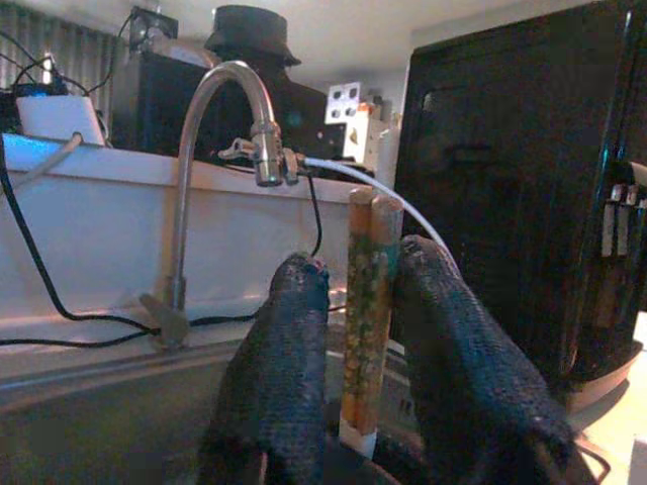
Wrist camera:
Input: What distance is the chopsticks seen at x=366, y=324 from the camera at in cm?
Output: around 10.5 cm
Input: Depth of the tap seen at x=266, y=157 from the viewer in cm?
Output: around 34.0 cm
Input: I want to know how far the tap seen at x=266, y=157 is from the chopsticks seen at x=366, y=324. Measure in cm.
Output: around 26.0 cm
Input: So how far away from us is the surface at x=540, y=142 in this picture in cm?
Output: around 45.7 cm
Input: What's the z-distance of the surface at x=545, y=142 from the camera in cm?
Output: around 45.4 cm
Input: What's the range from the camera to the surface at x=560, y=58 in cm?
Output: around 43.8 cm
